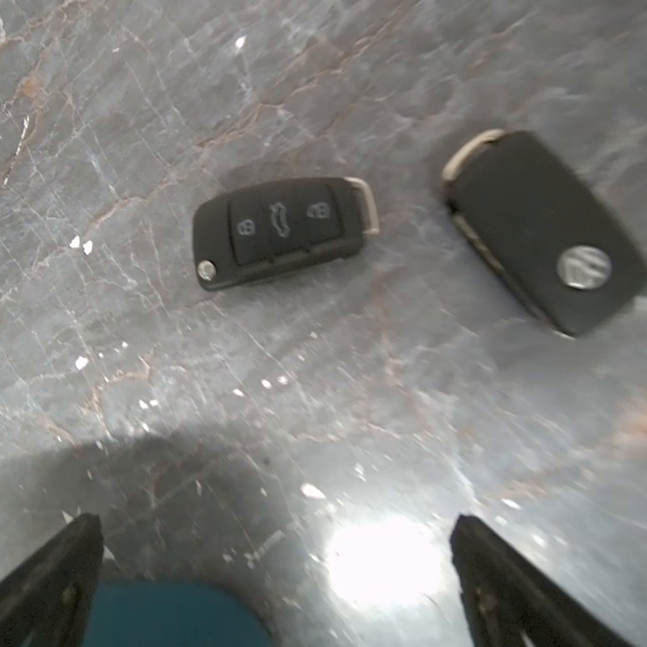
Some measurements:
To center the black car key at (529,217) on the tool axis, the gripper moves 7.9 cm right and 6.4 cm up.
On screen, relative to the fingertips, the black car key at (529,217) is higher.
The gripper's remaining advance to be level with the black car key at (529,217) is 5.7 cm.
